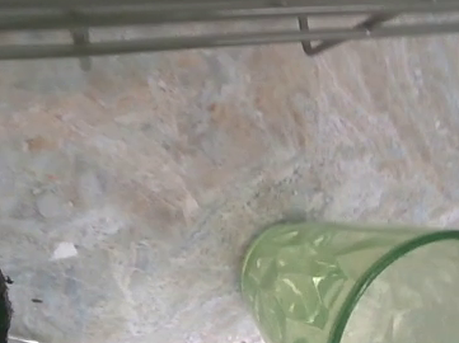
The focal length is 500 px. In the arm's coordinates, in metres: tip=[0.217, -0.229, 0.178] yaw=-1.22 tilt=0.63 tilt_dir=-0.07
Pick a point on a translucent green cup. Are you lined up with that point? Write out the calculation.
Translucent green cup: pixel (319, 286)
Spot straight below the gripper: (151, 214)
Error right in the image ≈ 0.042 m
Error up in the image ≈ -0.014 m
Image right, in the arm's axes = (cos(yaw), sin(yaw)) = (cos(-1.22), sin(-1.22)) = (0.344, -0.939)
Image up, in the arm's axes = (-sin(yaw), cos(yaw)) = (0.939, 0.344)
Move = error right × image right + error up × image up = 0.042 × (0.344, -0.939) + (-0.014) × (0.939, 0.344) = (0.001, -0.044) m
Target = tip + move = (0.217, -0.229) + (0.001, -0.044) = (0.218, -0.273) m
Length of the move = √(0.001² + (-0.044)²) = 0.044 m
Lined up (within 0.02 m)? 0.044 ≥ 0.02, so no
